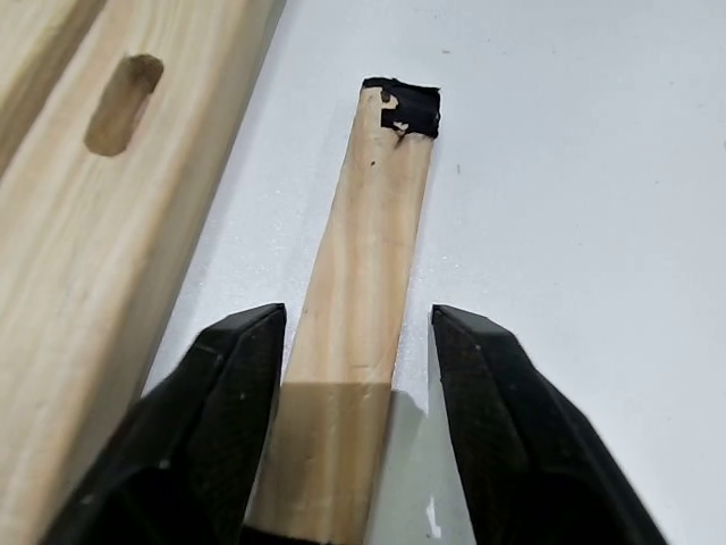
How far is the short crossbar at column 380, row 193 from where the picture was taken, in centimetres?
Estimated at 10.0 cm.
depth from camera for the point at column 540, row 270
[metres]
Roughly 0.109 m from the viewpoint.
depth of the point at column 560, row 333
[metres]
Looks like 0.104 m.
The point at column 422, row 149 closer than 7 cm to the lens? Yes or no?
no
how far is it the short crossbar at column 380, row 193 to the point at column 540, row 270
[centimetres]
That's roughly 5.6 cm.
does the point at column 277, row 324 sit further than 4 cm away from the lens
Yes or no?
yes
